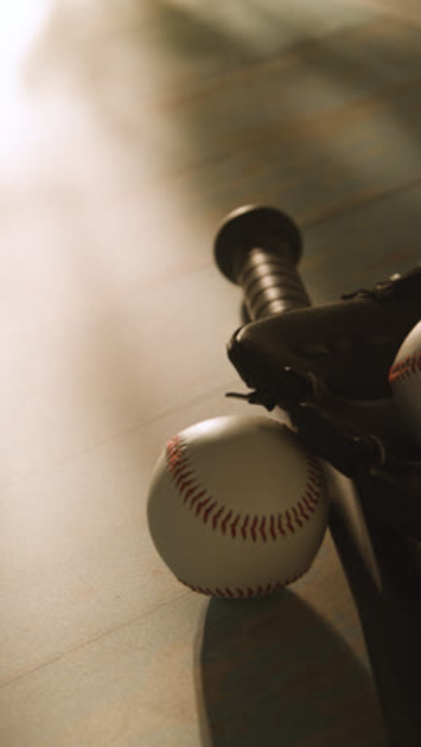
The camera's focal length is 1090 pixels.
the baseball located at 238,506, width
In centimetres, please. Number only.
7.4
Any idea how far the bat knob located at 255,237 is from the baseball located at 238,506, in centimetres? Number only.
21.6
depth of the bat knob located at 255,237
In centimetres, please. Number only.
61.2
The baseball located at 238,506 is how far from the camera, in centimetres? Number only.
44.1
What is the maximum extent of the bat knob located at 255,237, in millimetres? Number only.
48
